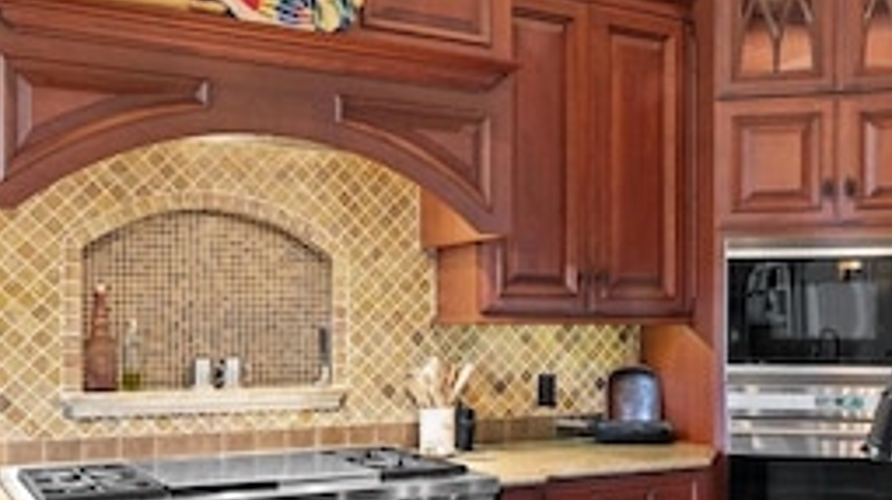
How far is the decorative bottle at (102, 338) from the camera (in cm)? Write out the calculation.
Endpoints: (102, 283), (101, 392)
Real span: about 31.1 cm
Span in the image = sqrt((102 - 101)^2 + (392 - 283)^2) = 109 px
Focal length: about 1120 px
Distance = focal length * real span / span in the image = 1120 * 31.1 / 109 = 319.6 cm
